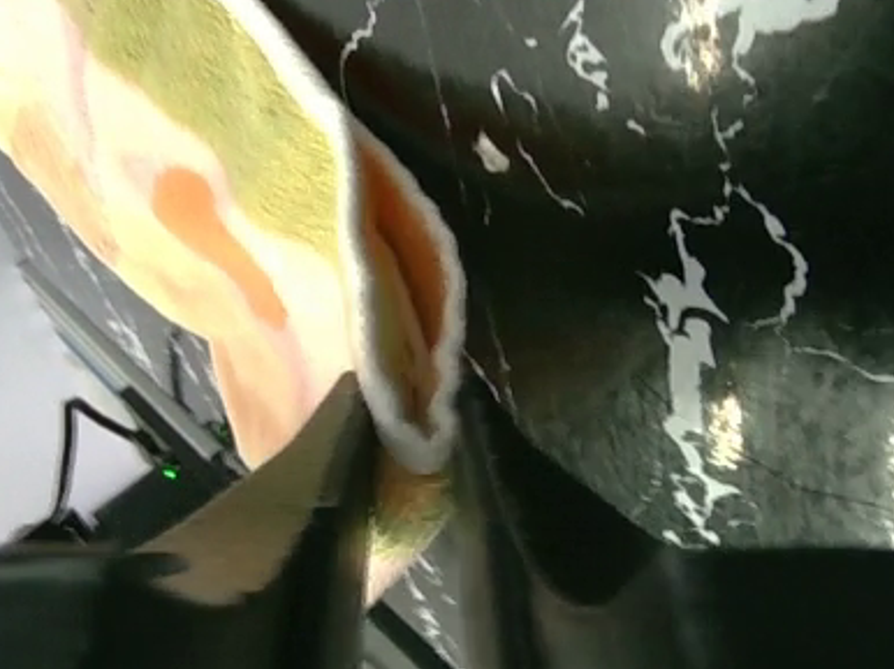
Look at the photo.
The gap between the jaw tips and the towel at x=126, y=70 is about 3.9 inches.
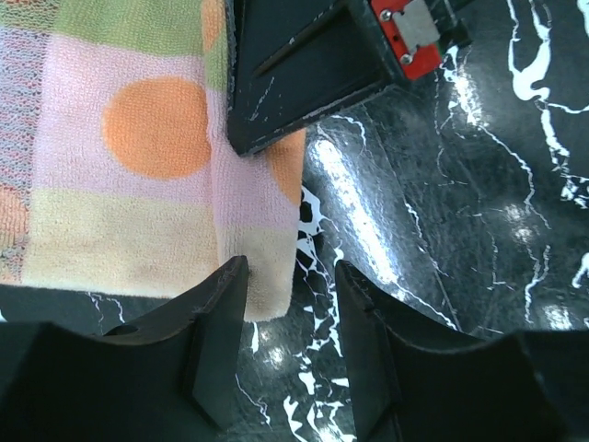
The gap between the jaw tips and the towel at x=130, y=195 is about 3.0 inches.
